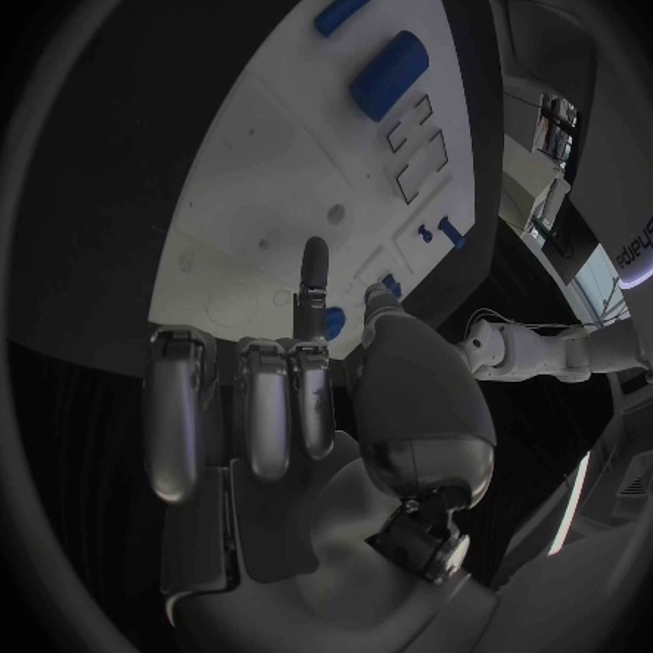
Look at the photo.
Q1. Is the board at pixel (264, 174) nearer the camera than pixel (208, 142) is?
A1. No

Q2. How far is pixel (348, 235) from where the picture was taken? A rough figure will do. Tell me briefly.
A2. About 21 centimeters.

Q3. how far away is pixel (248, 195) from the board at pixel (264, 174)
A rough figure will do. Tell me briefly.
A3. They're about 2 centimeters apart.

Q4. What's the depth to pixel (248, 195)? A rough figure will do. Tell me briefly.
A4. Close to 13 centimeters.

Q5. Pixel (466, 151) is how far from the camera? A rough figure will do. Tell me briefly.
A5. Somewhere near 19 centimeters.

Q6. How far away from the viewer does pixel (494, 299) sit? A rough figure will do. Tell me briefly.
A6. I'd say 101 centimeters.

